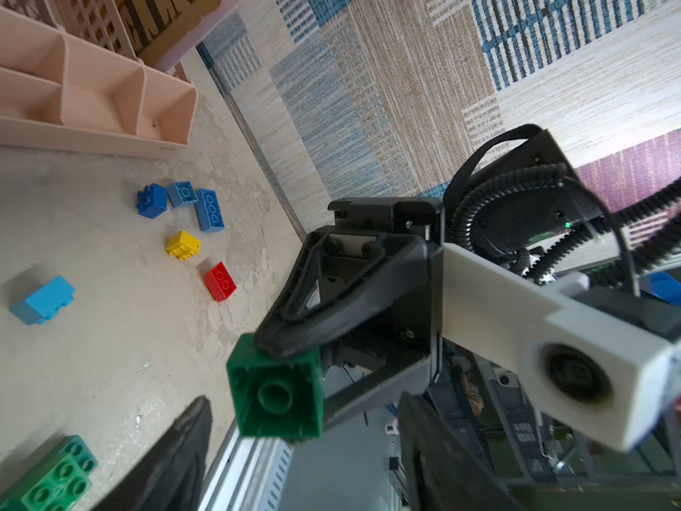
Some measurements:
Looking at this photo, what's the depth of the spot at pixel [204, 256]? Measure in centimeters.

42.1

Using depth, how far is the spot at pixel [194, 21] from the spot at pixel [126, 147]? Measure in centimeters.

16.2

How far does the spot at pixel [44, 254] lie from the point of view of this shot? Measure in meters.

0.242

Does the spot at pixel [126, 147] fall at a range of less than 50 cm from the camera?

yes

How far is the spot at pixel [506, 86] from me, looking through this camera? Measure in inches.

22.0

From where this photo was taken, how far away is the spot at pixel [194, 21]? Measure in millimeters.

304

